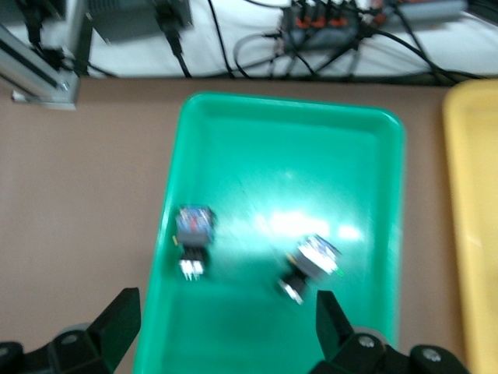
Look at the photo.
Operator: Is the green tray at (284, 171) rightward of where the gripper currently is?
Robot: yes
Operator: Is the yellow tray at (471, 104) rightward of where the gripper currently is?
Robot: yes
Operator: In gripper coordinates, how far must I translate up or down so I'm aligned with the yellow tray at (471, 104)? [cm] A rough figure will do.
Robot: 13 up
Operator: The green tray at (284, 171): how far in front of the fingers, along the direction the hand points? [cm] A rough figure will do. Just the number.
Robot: 20
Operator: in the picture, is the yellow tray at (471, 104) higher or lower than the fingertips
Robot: higher
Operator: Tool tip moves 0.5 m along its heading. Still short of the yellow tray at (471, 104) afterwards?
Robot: no
